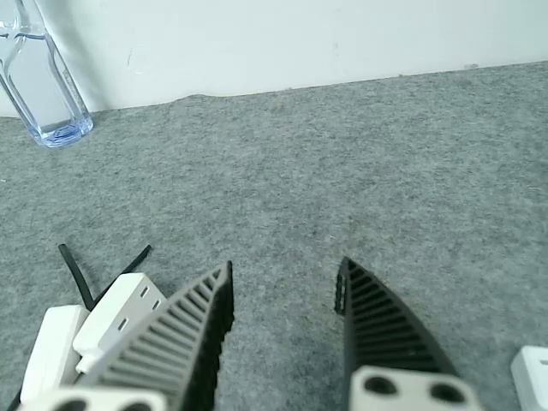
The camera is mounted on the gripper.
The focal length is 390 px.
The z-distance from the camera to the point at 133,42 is 39.9 centimetres.
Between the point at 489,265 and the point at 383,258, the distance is 6.2 centimetres.
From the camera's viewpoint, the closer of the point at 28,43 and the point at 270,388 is the point at 270,388.
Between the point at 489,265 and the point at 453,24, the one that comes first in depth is the point at 489,265.
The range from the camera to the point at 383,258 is 24.7 centimetres.
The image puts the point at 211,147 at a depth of 36.2 centimetres.
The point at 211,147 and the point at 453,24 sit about 27.4 centimetres from each other.
